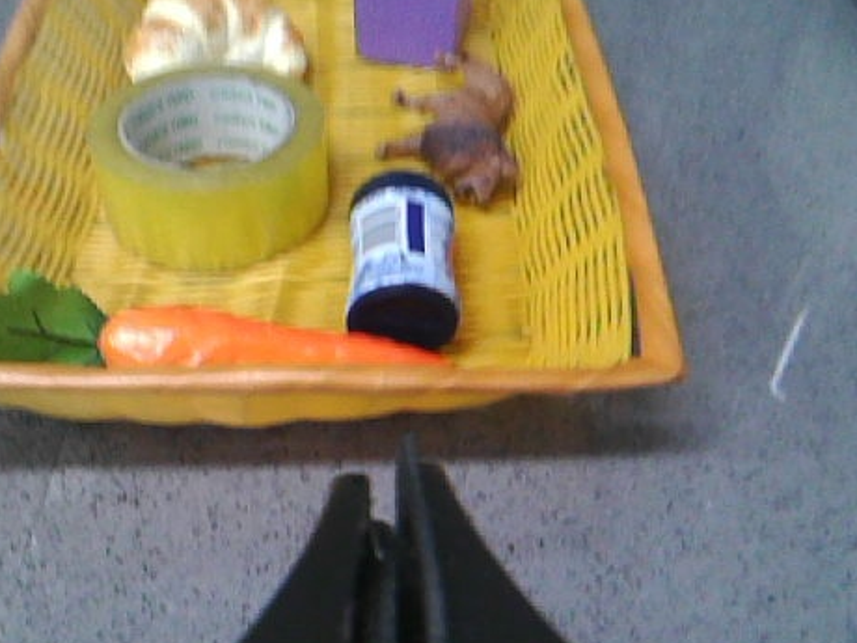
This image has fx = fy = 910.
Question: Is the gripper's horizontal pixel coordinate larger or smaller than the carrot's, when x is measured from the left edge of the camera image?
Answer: Larger

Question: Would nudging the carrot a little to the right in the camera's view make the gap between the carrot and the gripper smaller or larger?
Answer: Smaller

